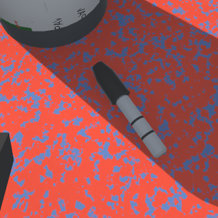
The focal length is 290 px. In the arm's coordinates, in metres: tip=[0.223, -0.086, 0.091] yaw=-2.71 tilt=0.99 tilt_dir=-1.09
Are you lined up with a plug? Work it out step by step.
Plug: pixel (127, 107)
Spot straight below the gripper: (123, 165)
Error right in the image: about 0.003 m
Error up in the image: about 0.023 m
Image right, in the arm's axes = (cos(yaw), sin(yaw)) = (cos(-2.71), sin(-2.71)) = (-0.908, -0.418)
Image up, in the arm's axes = (-sin(yaw), cos(yaw)) = (0.418, -0.908)
Move = error right * image right + error up * image up = 0.003 * (-0.908, -0.418) + 0.023 * (0.418, -0.908) = (0.007, -0.022) m
Target = tip + move = (0.223, -0.086) + (0.007, -0.022) = (0.230, -0.108) m
Distance to move = sqrt(0.007^2 + (-0.022)^2) = 0.023 m
Lined up (within 0.02 m)? 0.023 >= 0.02, so no
